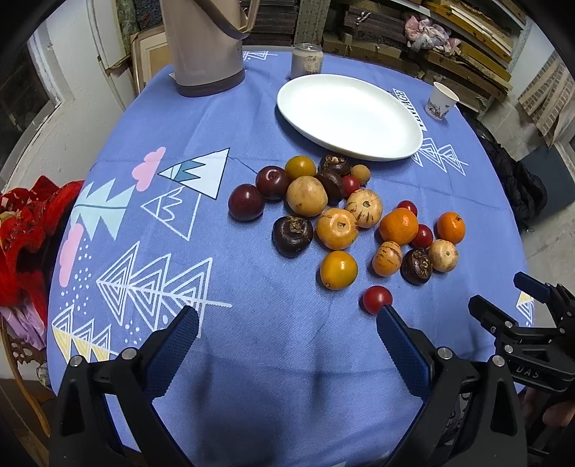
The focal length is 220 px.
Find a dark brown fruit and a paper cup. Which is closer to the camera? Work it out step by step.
Dark brown fruit: pixel (292, 234), depth ≈ 22.5 cm
Paper cup: pixel (442, 99), depth ≈ 32.9 cm
Comparison: 22.5 < 32.9
Answer: dark brown fruit
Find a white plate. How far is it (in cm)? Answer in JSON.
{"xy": [344, 114], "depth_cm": 33.6}
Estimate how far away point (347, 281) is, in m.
0.206
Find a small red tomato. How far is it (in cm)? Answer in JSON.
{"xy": [376, 295], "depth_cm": 20.4}
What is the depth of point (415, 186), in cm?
29.1
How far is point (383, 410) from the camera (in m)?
0.176
